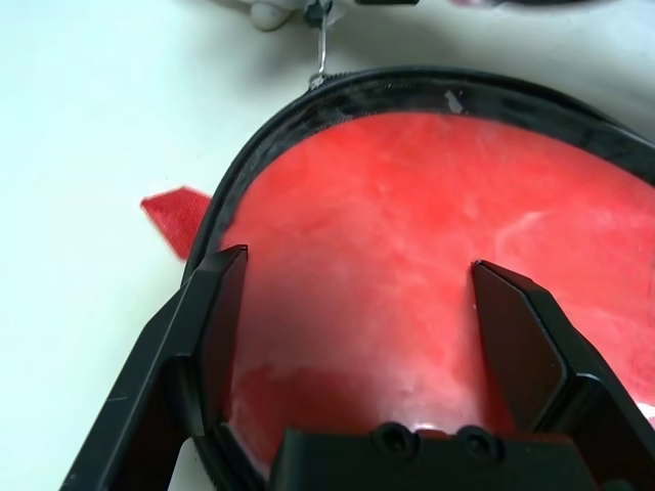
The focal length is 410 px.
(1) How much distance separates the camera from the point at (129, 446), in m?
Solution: Close to 0.061 m.
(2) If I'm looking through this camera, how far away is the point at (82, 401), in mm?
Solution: About 120 mm.
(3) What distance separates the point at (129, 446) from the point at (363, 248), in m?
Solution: Straight line: 0.086 m.
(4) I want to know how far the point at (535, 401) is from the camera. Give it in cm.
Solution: Close to 8.8 cm.
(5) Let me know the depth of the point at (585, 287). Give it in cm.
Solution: The camera is 12.8 cm from the point at (585, 287).
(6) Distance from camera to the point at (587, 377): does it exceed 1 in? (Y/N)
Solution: Y.
